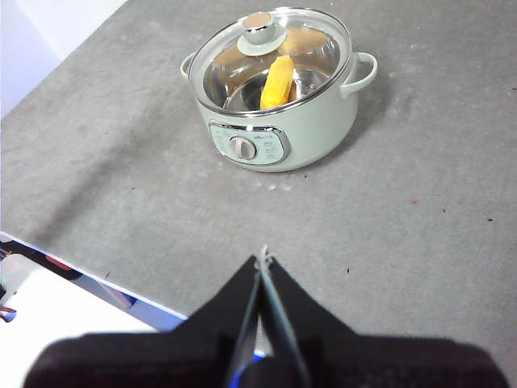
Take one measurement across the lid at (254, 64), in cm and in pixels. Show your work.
Actual size ≈ 23.8 cm
Opposite edges: (189, 78), (350, 44)
Size in the image = √((350 − 189)² + (78 − 44)²) = 165 px
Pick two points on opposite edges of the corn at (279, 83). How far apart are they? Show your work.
Actual size ≈ 3.7 cm
Opposite edges: (266, 80), (291, 86)
Size in the image = √((291 − 266)² + (86 − 80)²) = 26 px
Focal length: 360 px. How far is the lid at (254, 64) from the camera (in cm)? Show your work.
Distance = focal length × actual size / size in the image = 360 × 23.8 / 165 = 51.9 cm
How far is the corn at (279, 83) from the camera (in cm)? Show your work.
Distance = focal length × actual size / size in the image = 360 × 3.7 / 26 = 51.2 cm
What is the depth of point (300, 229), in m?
0.506
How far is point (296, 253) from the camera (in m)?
0.487
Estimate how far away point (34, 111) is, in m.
0.838
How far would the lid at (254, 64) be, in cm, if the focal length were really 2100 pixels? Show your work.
Distance = focal length × actual size / size in the image = 2100 × 23.8 / 165 = 302.9 cm
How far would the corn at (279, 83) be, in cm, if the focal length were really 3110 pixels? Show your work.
Distance = focal length × actual size / size in the image = 3110 × 3.7 / 26 = 442.6 cm
